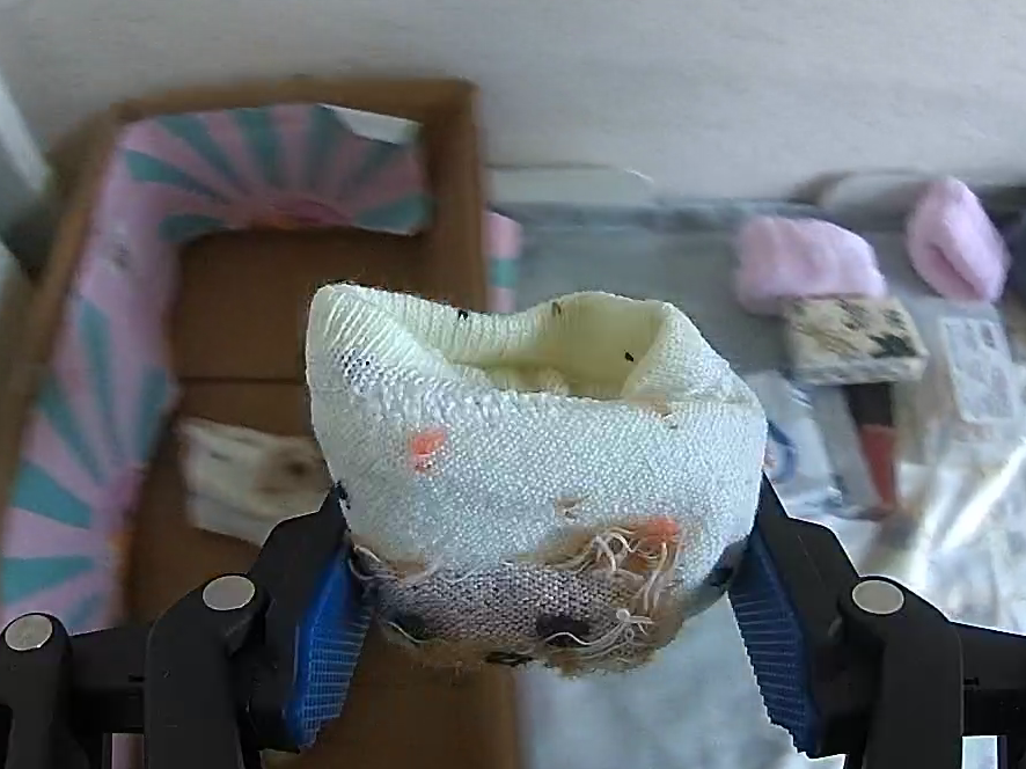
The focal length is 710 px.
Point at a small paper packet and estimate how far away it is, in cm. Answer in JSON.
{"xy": [243, 475], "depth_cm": 25.1}
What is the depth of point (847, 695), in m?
0.062
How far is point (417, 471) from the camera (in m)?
0.083
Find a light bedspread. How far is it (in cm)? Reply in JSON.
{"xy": [965, 605], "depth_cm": 27.3}
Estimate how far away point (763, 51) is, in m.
0.259
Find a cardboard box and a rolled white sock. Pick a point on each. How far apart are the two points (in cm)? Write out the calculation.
Cardboard box: at (440, 730), depth ≈ 23.0 cm
Rolled white sock: at (533, 429), depth ≈ 8.4 cm
Offset across the image ≈ 14.9 cm
Depth offset = 23.0 - 8.4 = 14.6 cm
Straight-line distance = sqrt(offset across the image^2 + depth offset^2) = sqrt(14.9^2 + 14.6^2) = 20.9 cm
